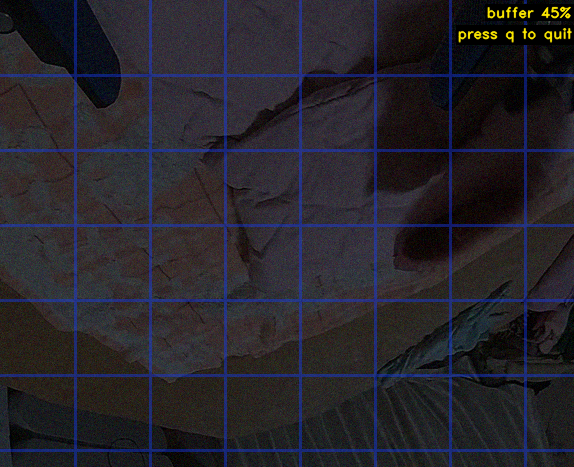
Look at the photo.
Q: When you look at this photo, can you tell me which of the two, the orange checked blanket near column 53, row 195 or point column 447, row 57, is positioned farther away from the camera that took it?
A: When the orange checked blanket near column 53, row 195 and point column 447, row 57 are compared by camera distance, the farther is the orange checked blanket near column 53, row 195.
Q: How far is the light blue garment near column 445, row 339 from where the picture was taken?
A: The distance between the lens and the light blue garment near column 445, row 339 is 1051 millimetres.
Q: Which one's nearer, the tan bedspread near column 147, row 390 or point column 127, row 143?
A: Between the tan bedspread near column 147, row 390 and point column 127, row 143, the one that comes first in depth is point column 127, row 143.
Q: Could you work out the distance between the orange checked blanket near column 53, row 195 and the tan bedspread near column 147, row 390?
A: Going straight from the orange checked blanket near column 53, row 195 to the tan bedspread near column 147, row 390 covers 520 millimetres.
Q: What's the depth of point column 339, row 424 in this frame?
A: From where the picture was taken, point column 339, row 424 is about 2434 millimetres away.
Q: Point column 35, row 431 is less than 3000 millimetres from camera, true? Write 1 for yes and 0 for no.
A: 1
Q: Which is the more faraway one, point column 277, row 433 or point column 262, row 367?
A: Of point column 277, row 433 and point column 262, row 367, the one sitting further away is point column 277, row 433.
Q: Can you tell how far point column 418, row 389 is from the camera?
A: The camera is separated from point column 418, row 389 by 2432 millimetres.
